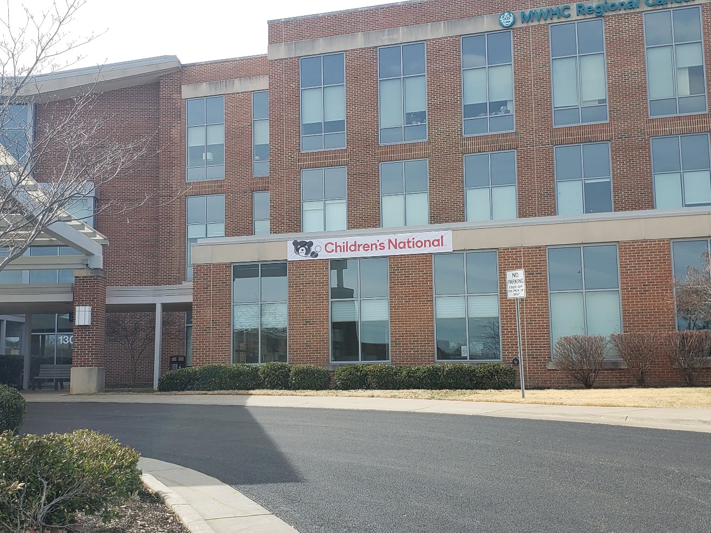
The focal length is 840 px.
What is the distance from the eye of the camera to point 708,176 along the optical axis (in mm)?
26876

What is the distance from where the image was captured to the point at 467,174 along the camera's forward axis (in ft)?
93.7

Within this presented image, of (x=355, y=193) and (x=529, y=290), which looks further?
(x=355, y=193)

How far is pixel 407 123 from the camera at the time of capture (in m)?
29.1

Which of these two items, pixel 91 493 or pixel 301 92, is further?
pixel 301 92

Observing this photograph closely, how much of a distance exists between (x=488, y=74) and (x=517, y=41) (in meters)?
1.42

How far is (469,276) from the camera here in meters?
25.0

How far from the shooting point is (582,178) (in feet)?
90.4

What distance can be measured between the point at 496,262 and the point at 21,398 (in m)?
15.6

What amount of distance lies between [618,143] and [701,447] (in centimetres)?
1793

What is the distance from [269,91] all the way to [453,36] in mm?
7805

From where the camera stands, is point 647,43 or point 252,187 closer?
point 647,43

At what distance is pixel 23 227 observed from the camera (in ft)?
29.0

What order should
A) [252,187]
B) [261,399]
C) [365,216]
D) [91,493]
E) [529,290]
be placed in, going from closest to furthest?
[91,493] → [261,399] → [529,290] → [365,216] → [252,187]

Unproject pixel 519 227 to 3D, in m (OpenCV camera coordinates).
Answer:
(4.76, -1.12, 24.46)

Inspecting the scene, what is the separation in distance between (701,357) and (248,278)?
538 inches

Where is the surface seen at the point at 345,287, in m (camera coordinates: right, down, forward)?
(-0.30, 0.64, 26.22)

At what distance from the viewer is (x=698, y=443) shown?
451 inches

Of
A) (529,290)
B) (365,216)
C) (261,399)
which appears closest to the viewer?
(261,399)

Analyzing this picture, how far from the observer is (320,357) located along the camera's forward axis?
26.0 metres

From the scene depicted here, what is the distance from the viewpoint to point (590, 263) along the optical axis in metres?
24.0

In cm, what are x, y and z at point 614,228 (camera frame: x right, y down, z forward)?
(729, -106, 2375)

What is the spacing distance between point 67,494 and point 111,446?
1464 millimetres
